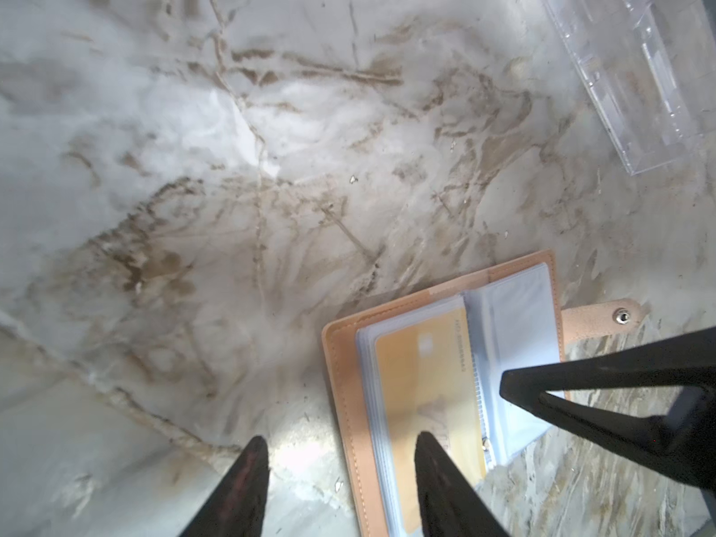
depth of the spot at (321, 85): 5.0 inches
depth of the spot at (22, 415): 3.1 inches
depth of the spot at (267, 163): 4.5 inches
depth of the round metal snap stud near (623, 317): 8.0 inches
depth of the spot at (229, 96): 4.3 inches
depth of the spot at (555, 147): 8.0 inches
